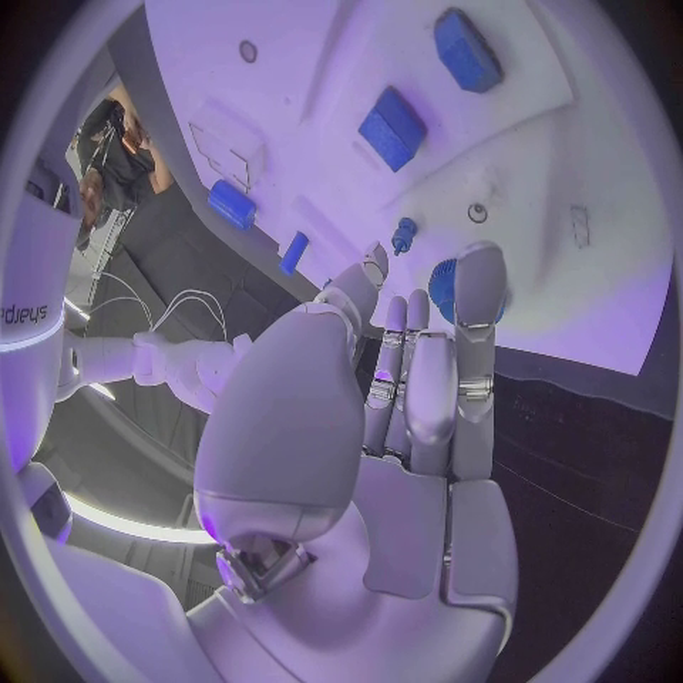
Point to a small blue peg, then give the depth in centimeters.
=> (404,234), 10 centimeters
